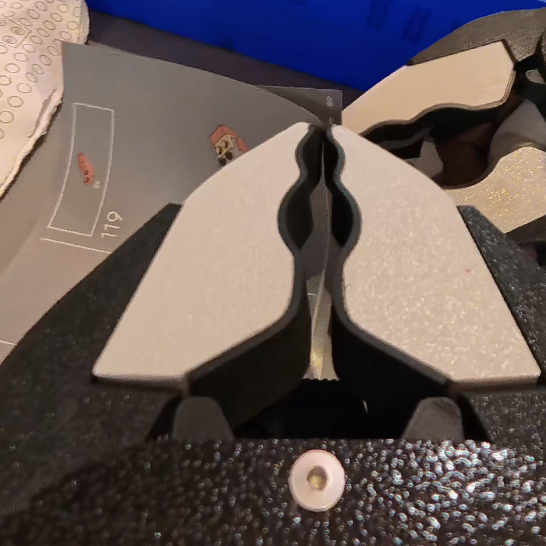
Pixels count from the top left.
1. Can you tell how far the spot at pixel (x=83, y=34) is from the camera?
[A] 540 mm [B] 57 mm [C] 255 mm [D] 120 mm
C
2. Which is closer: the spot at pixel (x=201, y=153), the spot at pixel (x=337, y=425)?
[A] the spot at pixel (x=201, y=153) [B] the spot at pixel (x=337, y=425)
B
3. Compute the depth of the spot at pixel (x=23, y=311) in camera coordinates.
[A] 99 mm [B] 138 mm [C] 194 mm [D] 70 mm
C
